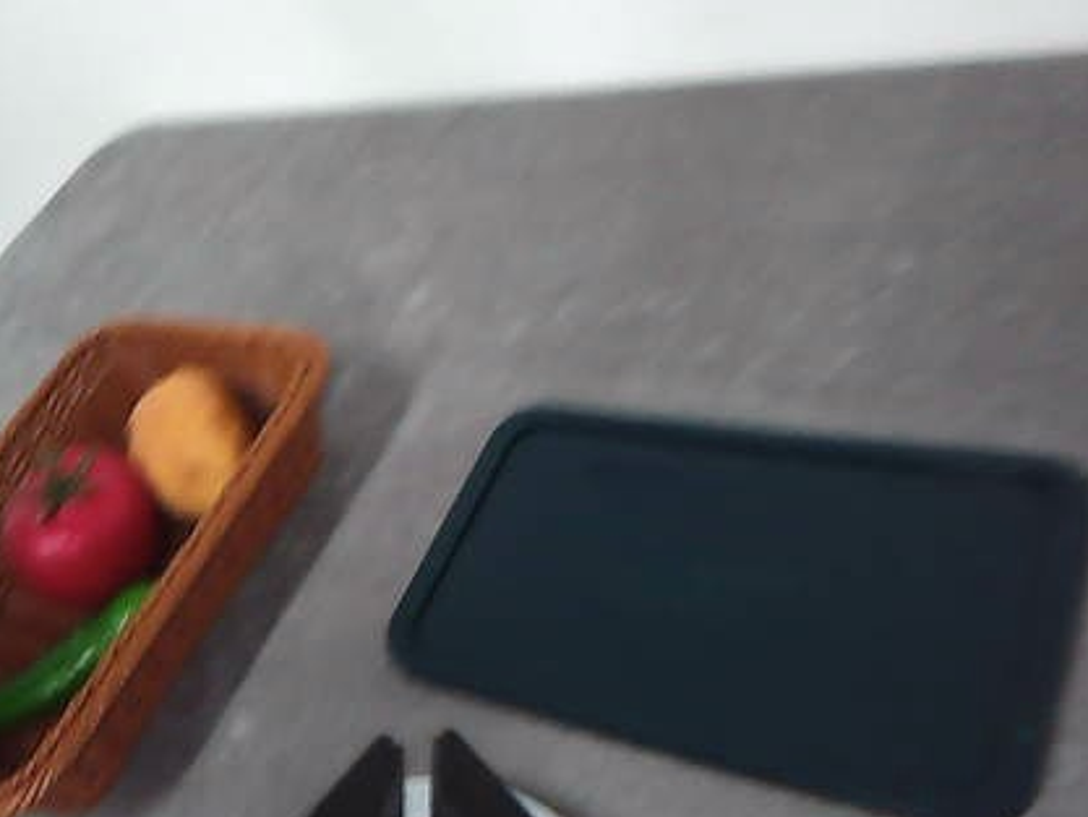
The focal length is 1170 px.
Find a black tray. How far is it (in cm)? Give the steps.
Pixel: (836, 617)
Opposite edges: (451, 517), (1066, 660)
Apparent span = √((1066 - 451)² + (660 - 517)²) = 631 px
Real span ≈ 26.7 cm
Distance = focal length · real span / apparent span = 1170 · 26.7 / 631 = 49.5 cm
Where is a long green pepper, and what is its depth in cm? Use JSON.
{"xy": [63, 669], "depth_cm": 57.0}
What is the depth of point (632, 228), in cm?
67.4
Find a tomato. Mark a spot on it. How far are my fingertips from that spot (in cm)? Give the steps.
Where the fingertips would meet: pixel (421, 772), depth ≈ 12.3 cm
Tomato: pixel (82, 520), depth ≈ 60.2 cm
Ahead = object depth - fingertip depth = 60.2 - 12.3 = 47.9 cm
Right of the fingertips ≈ -17.0 cm
Down from the fingertips ≈ -1.4 cm
Straight-line distance = √(ahead² + right² + down²) = √(47.9² + (-17.0)² + (-1.4)²) = 50.8 cm
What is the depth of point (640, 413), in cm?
57.9
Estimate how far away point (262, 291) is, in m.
0.787
